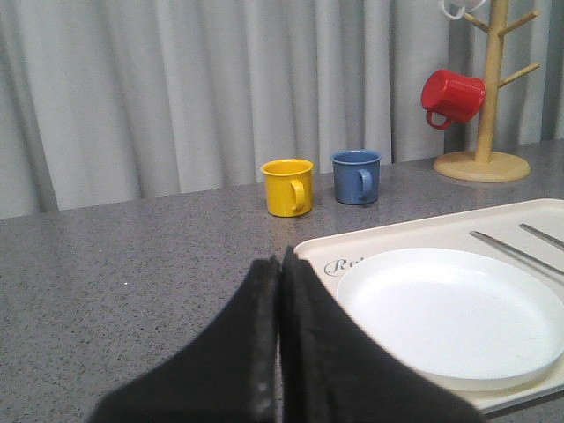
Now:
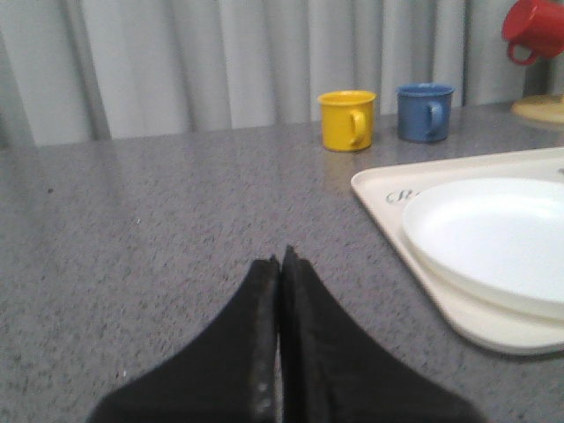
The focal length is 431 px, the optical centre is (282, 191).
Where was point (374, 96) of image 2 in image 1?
[311, 165]
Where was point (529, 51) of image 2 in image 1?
[444, 117]
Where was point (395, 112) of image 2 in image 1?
[332, 173]
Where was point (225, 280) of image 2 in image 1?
hidden
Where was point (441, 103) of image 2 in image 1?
[370, 170]
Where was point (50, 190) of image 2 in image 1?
out of view
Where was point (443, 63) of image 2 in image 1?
[373, 125]
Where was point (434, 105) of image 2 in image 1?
[364, 172]
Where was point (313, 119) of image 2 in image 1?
[258, 180]
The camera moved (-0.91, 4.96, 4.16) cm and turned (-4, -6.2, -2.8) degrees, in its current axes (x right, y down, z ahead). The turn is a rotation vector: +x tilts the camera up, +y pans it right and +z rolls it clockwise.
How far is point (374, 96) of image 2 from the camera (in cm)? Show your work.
In image 1: (311, 165)
Lens distortion: small
Corrected for the turn = (311, 165) rotated by (4, 6.2, 2.8) degrees = (361, 137)
Shift in y = 137 - 96 = 41 px
Pixels from centre = 137 - 191 = -54 px
Depth = (focal length * move down - pixels from centre * move ahead) / shift = (431 * 4.96 - (-54) * 4.16) / 41 = (2137.76 - (-224.64)) / 41 = 2362.4 / 41 = 57.6 cm
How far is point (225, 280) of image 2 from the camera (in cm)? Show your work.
In image 1: hidden, so can't triangulate
Depth: about 32.4 cm
